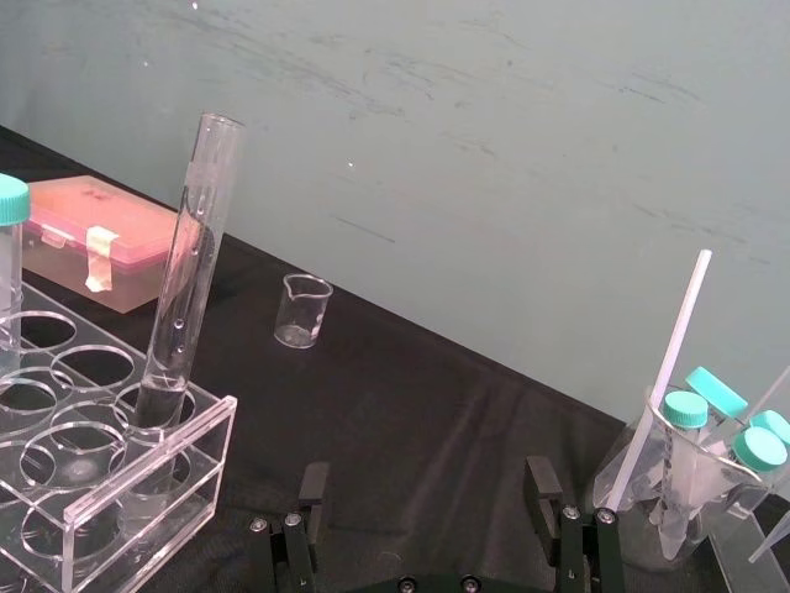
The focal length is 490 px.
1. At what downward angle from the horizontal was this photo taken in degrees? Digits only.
26
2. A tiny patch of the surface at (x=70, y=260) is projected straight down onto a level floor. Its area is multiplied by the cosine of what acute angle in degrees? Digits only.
87
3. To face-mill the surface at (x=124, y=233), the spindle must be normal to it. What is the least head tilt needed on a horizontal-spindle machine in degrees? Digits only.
86
